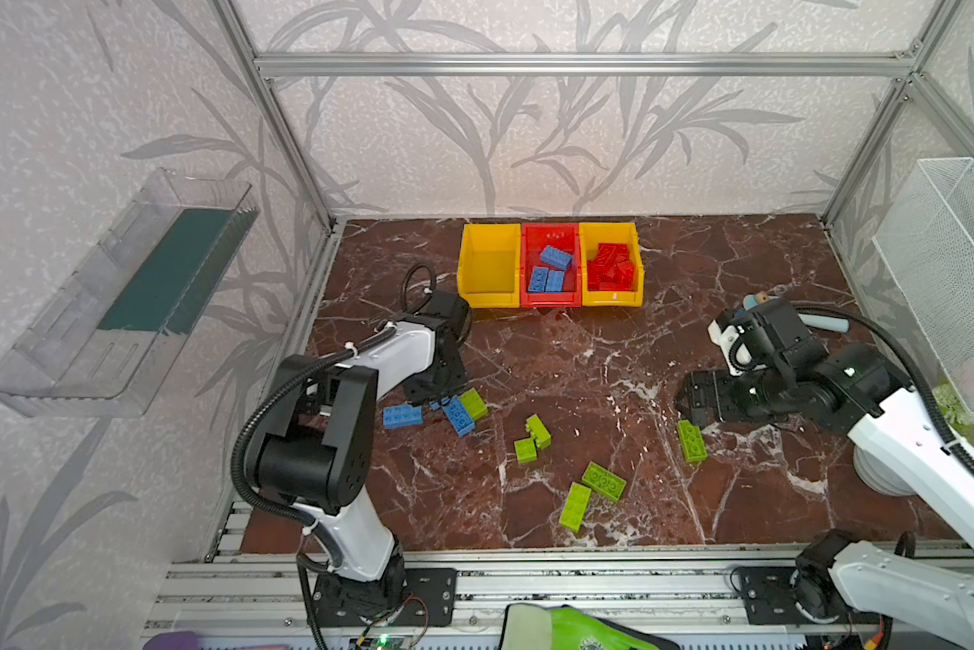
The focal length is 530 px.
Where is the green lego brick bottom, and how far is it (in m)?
(576, 504), 0.817 m
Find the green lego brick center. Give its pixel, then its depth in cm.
(535, 428), 88.7 cm
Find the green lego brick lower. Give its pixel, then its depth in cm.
(597, 476), 84.1 cm
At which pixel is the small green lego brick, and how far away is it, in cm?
(525, 450), 87.4 cm
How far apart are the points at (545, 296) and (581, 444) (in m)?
0.295
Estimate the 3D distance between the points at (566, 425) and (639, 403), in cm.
13.7
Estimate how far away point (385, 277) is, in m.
1.128
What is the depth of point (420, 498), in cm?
84.2
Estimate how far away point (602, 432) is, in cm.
91.1
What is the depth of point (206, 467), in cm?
86.7
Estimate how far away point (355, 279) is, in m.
1.124
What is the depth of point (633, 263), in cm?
106.8
